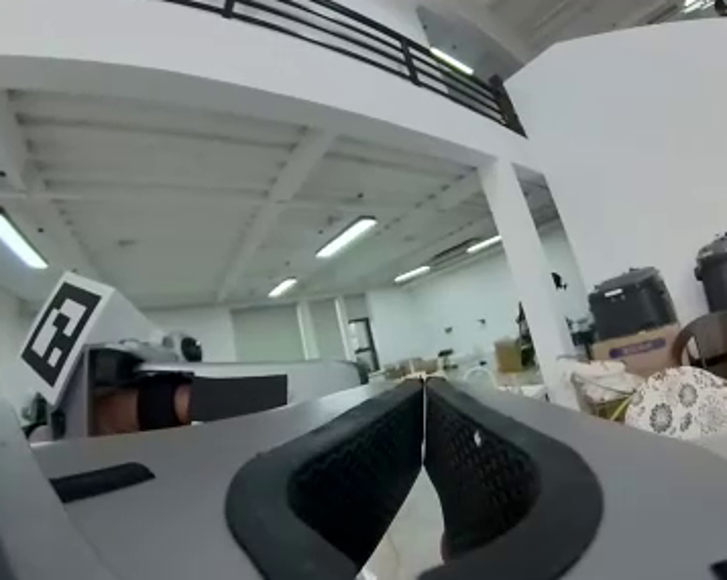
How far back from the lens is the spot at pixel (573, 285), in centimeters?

446.8

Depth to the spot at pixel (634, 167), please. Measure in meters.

1.874

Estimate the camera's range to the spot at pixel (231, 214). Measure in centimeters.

288.8

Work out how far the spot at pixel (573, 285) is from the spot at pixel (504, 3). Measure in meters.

5.278

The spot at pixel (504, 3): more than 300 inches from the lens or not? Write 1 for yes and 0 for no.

0

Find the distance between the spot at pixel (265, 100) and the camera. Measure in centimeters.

127.8

